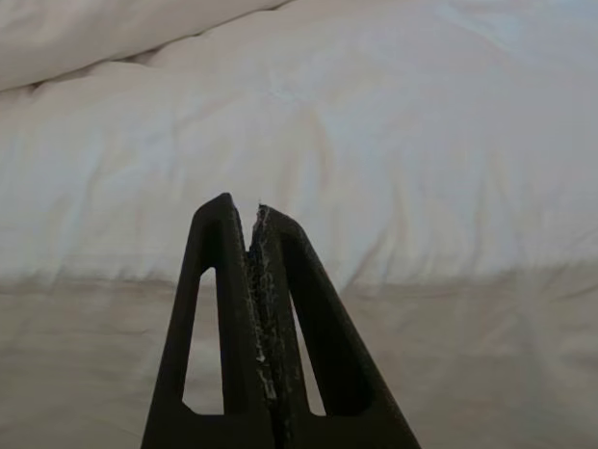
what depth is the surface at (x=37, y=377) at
~36.6 cm.
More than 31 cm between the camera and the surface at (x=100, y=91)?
Yes.
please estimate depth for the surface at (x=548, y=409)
~42.0 cm.
